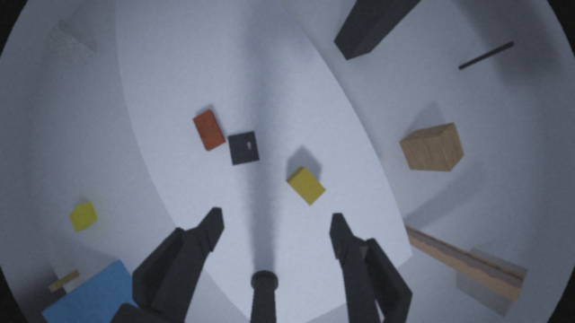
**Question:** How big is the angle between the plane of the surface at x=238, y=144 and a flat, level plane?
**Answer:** ~0°

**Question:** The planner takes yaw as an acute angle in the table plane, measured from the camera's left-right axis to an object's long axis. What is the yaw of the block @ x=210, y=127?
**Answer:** ~63°

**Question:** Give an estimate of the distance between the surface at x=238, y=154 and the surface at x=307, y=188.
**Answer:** ~21 cm

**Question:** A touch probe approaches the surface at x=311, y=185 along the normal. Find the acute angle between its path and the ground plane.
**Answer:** ~90°

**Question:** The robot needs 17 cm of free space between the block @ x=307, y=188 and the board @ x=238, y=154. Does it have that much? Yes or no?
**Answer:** No

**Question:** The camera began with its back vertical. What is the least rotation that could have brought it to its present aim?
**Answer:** ~85°

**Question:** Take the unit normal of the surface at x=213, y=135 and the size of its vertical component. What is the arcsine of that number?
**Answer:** ~90°

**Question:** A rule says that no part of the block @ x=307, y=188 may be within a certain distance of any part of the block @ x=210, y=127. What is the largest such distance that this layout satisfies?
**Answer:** ~20 cm

